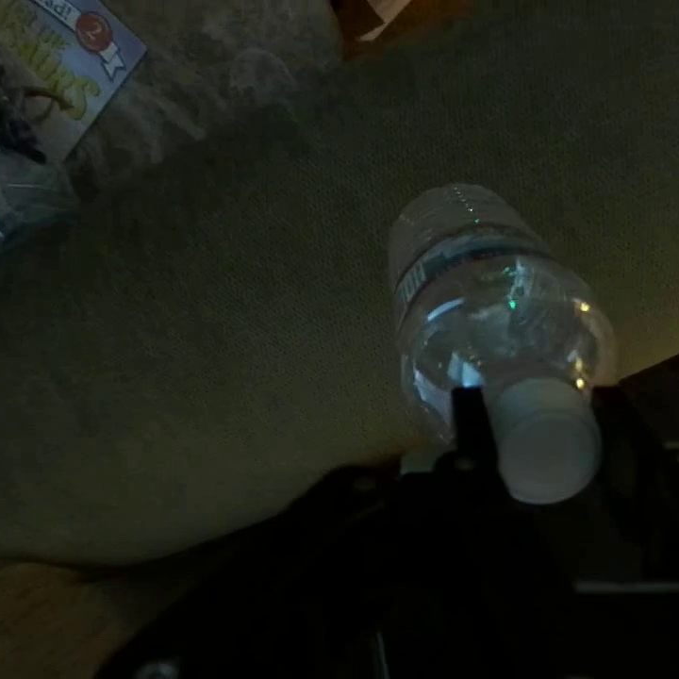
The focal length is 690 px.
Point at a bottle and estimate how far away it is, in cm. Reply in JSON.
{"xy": [503, 326], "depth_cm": 18.1}
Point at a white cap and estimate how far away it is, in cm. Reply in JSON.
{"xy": [540, 416], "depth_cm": 15.4}
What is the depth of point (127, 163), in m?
0.539
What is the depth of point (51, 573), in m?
0.497
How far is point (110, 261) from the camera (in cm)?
43.2
